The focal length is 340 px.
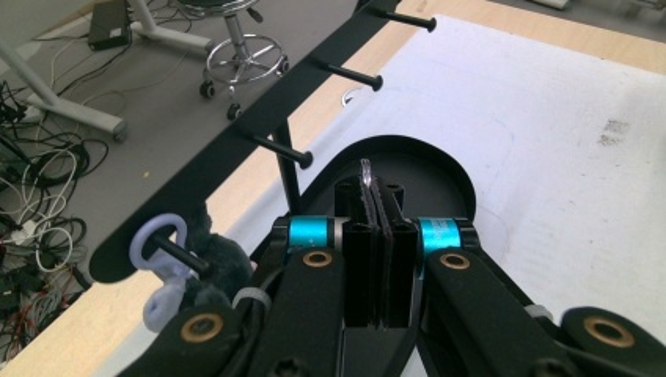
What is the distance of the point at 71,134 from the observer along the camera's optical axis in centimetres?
136.2

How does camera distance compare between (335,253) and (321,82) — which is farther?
(321,82)

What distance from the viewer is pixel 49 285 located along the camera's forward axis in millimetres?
1014

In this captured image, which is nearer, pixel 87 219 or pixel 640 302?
pixel 640 302

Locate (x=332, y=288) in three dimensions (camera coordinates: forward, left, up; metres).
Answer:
(0.063, 0.000, -0.018)

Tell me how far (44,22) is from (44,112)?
1.185 feet

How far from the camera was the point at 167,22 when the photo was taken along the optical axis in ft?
6.021

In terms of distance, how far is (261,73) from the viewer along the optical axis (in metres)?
1.505

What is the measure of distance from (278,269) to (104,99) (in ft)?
5.856

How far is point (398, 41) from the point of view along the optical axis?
53.2cm

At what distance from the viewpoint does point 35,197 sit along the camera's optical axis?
1.188 m

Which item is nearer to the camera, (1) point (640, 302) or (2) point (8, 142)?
(1) point (640, 302)

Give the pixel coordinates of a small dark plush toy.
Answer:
(215, 266)

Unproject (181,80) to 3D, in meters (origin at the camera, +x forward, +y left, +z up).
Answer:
(1.545, 0.691, 0.490)

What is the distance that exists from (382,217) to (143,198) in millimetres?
1294

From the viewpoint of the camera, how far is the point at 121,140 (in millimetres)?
1343

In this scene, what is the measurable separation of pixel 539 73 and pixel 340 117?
0.285 metres

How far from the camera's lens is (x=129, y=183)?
48.37 inches
